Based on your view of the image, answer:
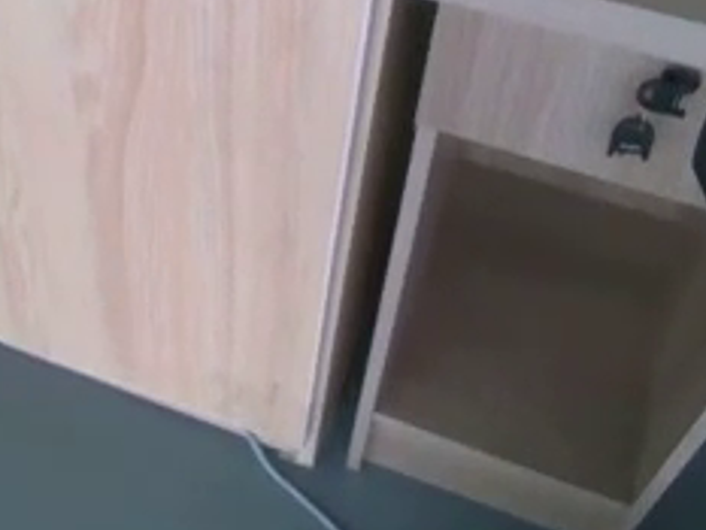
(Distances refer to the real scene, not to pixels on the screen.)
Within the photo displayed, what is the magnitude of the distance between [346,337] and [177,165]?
0.812ft

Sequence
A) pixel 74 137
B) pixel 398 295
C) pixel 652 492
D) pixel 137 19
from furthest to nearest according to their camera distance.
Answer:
pixel 652 492
pixel 398 295
pixel 74 137
pixel 137 19

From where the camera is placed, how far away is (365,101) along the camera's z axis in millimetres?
645

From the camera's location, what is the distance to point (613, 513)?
100.2cm

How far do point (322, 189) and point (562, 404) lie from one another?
43.7 cm

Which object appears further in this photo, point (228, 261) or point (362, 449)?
point (362, 449)

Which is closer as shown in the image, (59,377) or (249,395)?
(249,395)

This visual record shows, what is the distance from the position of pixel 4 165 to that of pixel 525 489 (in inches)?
23.34

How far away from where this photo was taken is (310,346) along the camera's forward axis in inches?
34.30

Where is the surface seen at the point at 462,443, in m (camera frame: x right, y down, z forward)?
(0.102, 0.174, 1.003)

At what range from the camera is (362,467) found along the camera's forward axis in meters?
1.091

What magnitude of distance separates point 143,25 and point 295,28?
107 millimetres

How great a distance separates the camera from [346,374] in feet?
3.197

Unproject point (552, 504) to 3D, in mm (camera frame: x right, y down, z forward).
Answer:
(191, 234, 1028)

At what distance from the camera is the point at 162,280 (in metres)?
0.855

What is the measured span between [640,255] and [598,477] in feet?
0.884

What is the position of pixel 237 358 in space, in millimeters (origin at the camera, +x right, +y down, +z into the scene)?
(-108, 88, 917)

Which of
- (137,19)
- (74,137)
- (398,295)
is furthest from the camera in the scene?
(398,295)

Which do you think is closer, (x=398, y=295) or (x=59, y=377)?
(x=398, y=295)

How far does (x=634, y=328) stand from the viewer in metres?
1.094

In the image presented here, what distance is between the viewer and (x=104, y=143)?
0.739 meters

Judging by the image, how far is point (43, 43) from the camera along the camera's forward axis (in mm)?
674

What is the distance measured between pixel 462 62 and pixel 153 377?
515 millimetres
